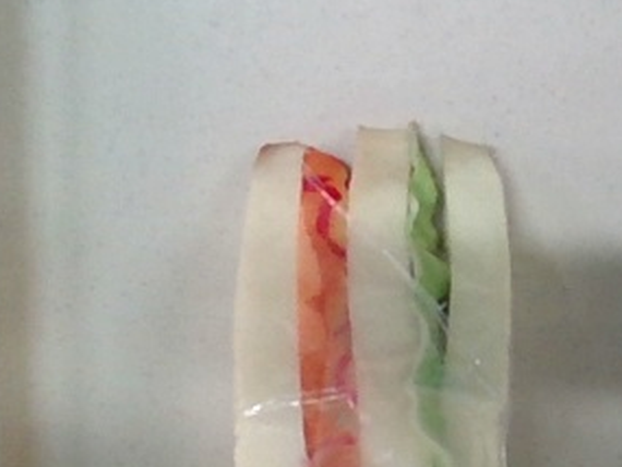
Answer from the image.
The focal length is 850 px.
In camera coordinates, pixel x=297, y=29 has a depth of 18.5 centimeters.
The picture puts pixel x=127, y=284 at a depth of 20.2 centimeters.
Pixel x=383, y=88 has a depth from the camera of 18.2 centimeters.
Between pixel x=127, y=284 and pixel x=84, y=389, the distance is 2.8 centimeters.
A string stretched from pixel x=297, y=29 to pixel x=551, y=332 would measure 8.5 centimeters.
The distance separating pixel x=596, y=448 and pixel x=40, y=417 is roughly 12.9 centimeters.
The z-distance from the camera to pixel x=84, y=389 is 20.8 centimeters.
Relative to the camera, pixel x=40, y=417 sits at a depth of 20.8 centimeters.
